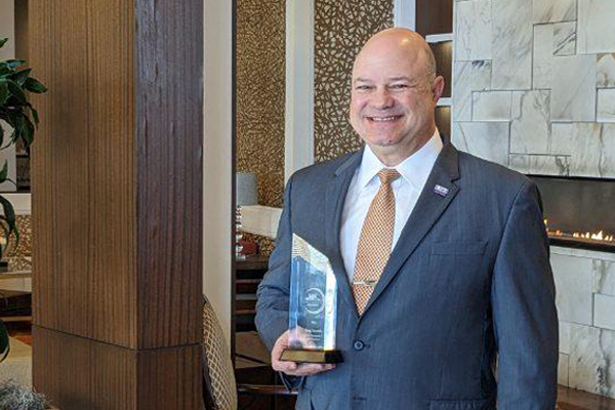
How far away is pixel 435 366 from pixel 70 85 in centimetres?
149

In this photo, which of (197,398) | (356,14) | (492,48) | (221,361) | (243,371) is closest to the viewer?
(197,398)

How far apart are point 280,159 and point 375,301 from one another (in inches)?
246

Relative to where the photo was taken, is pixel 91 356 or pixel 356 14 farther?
pixel 356 14

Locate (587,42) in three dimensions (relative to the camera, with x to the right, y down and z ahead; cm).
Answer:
(158, -91, 615)

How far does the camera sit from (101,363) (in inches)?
121

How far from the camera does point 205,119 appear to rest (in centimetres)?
389

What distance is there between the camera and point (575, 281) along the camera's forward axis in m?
6.22

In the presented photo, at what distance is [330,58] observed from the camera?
320 inches

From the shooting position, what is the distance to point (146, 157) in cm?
291

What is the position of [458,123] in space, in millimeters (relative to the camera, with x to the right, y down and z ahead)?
(980, -528, 7094)

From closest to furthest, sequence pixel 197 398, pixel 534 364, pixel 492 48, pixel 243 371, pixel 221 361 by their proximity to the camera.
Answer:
pixel 534 364, pixel 197 398, pixel 221 361, pixel 243 371, pixel 492 48

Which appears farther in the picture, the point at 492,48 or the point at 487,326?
the point at 492,48

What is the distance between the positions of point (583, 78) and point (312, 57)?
244cm

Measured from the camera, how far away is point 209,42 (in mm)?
3877

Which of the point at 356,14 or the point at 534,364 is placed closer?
the point at 534,364

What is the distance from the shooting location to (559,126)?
6324 millimetres

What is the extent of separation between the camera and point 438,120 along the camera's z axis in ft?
25.3

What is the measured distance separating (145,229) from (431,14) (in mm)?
5372

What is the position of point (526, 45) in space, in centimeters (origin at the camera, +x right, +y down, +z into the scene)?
(131, -95, 655)

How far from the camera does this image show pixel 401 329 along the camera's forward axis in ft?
7.30

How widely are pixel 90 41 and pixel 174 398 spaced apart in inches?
40.1

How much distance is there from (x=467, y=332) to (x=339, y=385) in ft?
0.95
